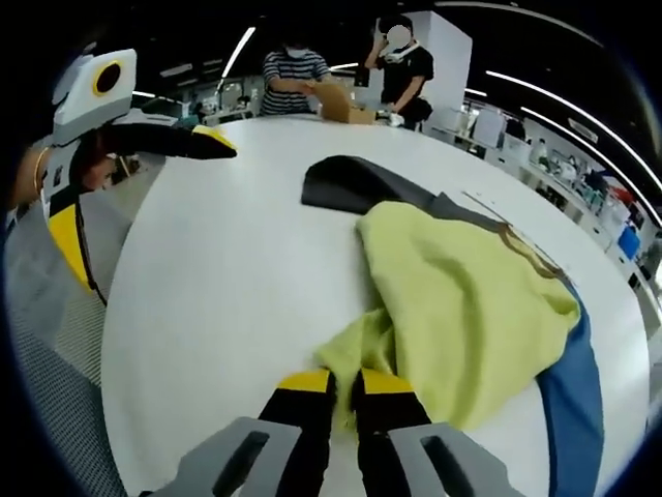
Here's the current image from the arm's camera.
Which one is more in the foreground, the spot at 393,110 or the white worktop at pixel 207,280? white worktop at pixel 207,280
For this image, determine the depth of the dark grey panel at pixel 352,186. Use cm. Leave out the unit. 28.2
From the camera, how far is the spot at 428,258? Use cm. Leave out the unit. 16.7
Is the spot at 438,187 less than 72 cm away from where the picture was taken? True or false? True
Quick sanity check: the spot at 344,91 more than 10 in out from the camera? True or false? True
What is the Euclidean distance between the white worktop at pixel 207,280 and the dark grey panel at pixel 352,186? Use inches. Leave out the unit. 8.4
